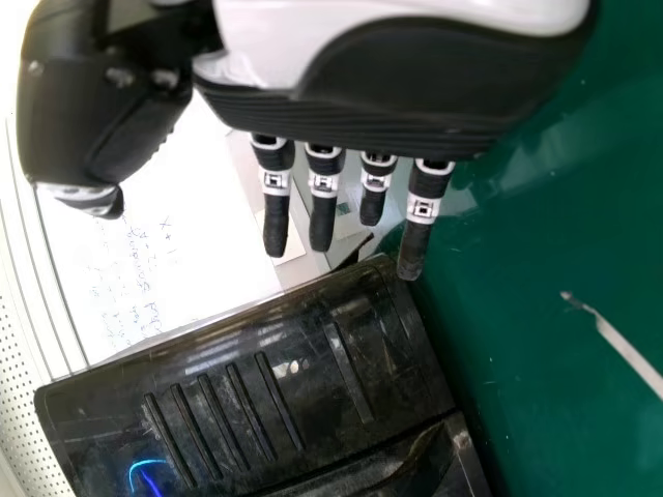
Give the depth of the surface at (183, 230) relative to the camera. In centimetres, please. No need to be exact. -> about 66 cm
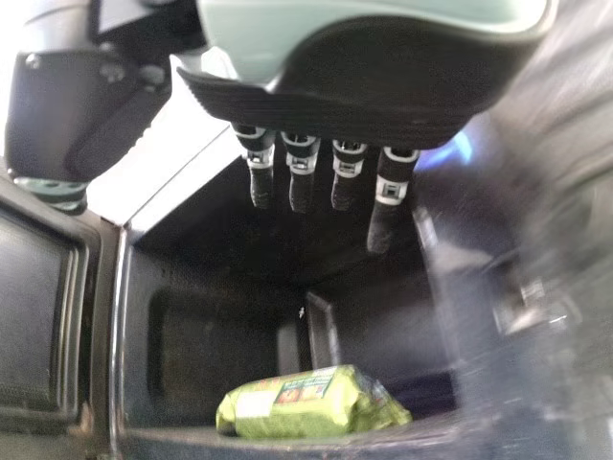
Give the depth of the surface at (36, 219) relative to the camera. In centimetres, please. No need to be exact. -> about 33 cm
